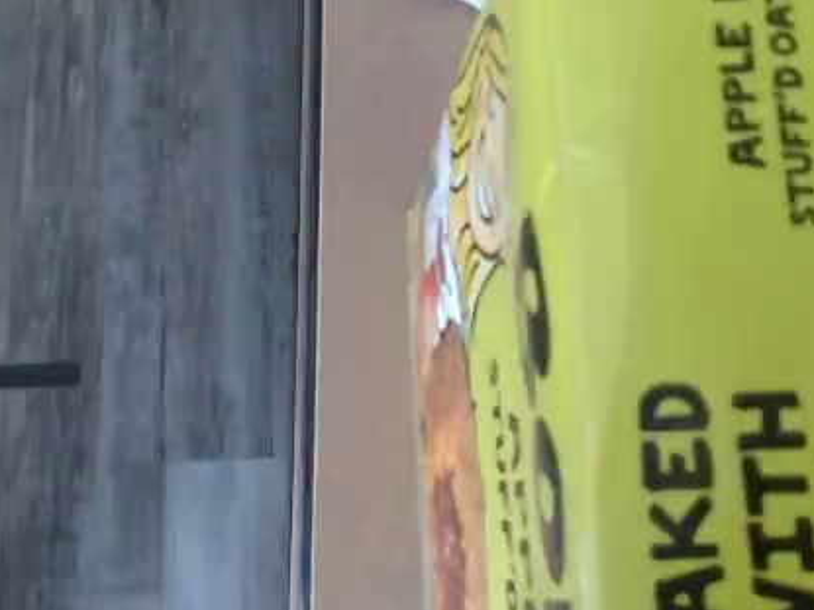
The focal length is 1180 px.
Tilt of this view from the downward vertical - 13°
